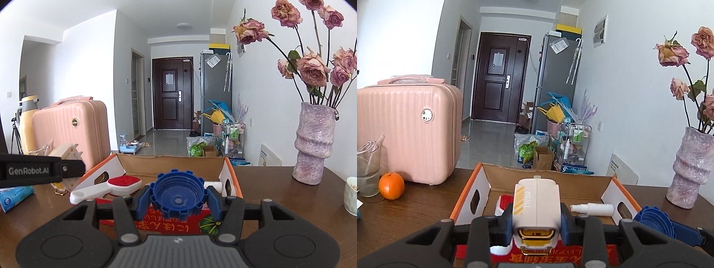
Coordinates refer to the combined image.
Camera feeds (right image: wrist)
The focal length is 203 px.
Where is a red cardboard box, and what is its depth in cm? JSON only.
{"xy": [484, 180], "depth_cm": 44.0}
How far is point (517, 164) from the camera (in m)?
2.584
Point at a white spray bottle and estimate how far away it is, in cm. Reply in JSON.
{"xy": [593, 208], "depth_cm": 41.9}
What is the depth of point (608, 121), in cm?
164.5
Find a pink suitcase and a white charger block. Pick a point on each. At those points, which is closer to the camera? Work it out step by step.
Pink suitcase: at (403, 129), depth ≈ 37.0 cm
White charger block: at (536, 207), depth ≈ 12.7 cm
Comparison: 12.7 < 37.0
Answer: white charger block
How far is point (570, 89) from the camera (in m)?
2.850
